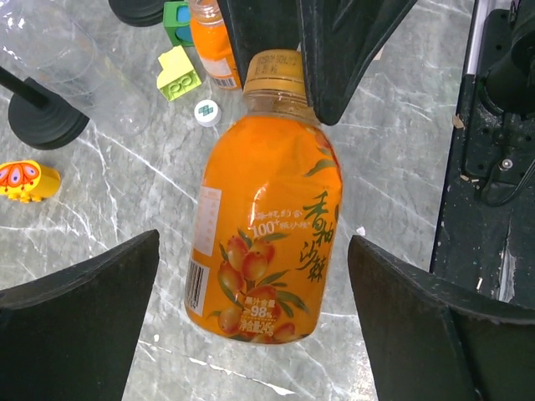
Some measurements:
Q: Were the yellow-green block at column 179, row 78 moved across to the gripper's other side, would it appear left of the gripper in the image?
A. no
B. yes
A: A
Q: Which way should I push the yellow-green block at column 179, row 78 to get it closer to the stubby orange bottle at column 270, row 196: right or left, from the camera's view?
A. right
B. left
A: A
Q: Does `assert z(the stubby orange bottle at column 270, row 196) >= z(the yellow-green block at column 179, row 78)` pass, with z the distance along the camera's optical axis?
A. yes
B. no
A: B
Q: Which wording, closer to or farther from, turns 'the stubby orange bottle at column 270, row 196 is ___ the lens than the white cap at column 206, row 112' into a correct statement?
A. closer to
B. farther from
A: A
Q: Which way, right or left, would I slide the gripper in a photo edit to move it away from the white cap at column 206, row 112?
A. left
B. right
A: B
